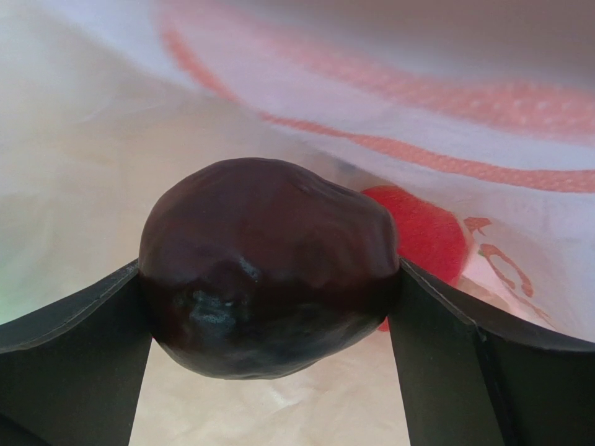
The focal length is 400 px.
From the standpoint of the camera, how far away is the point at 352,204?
121mm

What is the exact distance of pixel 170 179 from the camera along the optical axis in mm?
200

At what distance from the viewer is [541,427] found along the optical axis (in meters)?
0.07

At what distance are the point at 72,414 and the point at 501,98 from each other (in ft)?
0.70

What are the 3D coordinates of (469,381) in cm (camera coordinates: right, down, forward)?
(3.5, 3.2, 8.4)

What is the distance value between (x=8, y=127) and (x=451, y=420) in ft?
0.75

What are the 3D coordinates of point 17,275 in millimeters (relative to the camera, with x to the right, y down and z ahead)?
(-138, 26, 185)

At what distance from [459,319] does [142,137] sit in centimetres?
17.4

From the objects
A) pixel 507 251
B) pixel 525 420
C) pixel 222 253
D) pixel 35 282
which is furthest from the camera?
pixel 507 251

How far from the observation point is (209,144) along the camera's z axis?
206 millimetres

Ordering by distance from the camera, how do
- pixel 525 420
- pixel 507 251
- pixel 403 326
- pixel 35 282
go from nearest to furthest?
pixel 525 420 < pixel 403 326 < pixel 35 282 < pixel 507 251

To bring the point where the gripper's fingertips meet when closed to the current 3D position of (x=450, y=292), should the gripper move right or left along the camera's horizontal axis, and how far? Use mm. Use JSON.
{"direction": "right", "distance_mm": 51}

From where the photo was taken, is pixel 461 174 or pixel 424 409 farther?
pixel 461 174

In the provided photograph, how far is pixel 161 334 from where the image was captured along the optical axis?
0.11 metres

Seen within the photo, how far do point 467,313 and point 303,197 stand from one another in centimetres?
5.0

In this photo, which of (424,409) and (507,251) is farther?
(507,251)

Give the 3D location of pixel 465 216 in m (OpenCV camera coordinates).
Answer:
(0.085, -0.003, 0.209)

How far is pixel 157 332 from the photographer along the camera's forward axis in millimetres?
114

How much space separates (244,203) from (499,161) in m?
0.15

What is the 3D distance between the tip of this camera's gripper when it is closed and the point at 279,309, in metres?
0.05

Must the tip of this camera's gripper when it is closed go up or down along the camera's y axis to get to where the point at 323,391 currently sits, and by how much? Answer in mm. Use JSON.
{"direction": "down", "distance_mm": 79}

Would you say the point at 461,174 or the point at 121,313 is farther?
the point at 461,174

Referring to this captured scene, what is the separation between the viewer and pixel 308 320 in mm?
106

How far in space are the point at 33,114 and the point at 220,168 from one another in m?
0.14

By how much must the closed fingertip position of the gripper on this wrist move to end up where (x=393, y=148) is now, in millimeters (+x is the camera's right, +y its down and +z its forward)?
(59, -54, 55)

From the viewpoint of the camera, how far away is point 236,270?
0.10 meters

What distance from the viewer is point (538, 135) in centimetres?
20.4
